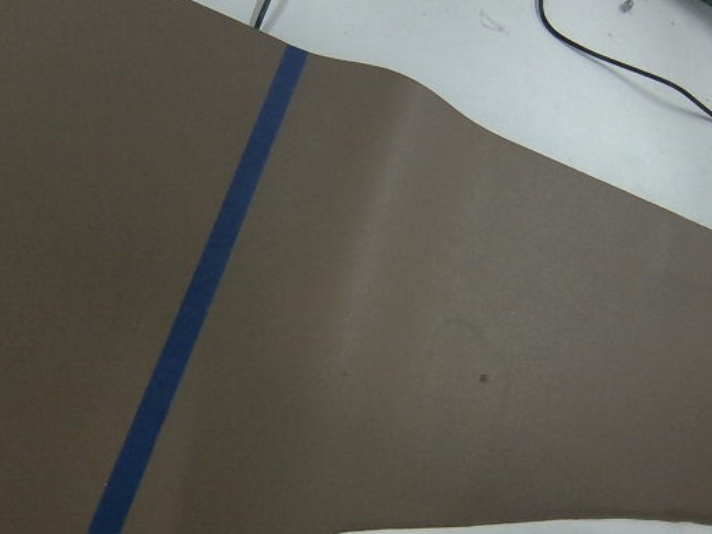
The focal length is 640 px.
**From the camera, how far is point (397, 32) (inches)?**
Maybe 17.6 inches.

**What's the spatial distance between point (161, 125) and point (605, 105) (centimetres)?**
Just about 35.1 centimetres.

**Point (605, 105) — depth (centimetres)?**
Roughly 48.1 centimetres from the viewpoint.

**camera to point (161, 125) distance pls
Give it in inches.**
10.3 inches.

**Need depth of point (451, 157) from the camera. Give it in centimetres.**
Roughly 29.7 centimetres from the viewpoint.

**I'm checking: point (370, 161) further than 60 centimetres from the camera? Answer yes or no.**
no

